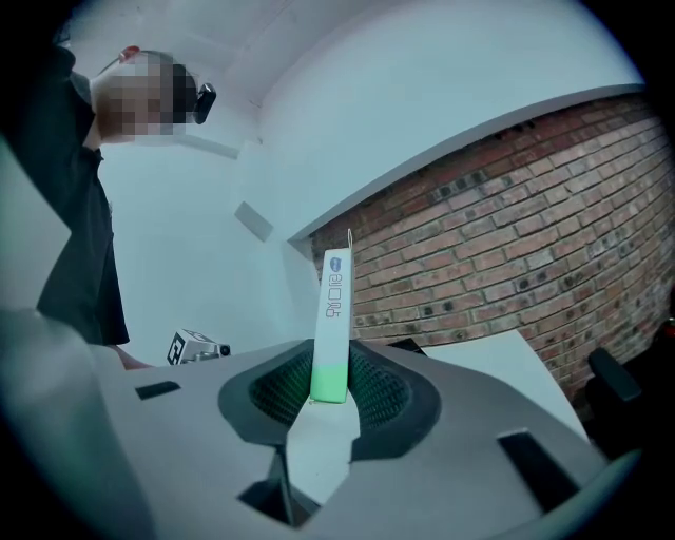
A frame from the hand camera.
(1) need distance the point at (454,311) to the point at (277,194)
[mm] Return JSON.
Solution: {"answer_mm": 1064}
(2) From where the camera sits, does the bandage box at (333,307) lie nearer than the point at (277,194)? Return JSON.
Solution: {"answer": true}
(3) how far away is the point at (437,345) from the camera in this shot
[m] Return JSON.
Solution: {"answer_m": 0.530}
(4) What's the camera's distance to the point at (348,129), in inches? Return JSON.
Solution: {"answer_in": 23.1}
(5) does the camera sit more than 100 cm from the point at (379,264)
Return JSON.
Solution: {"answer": false}
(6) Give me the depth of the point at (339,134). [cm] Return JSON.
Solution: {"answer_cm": 61.8}
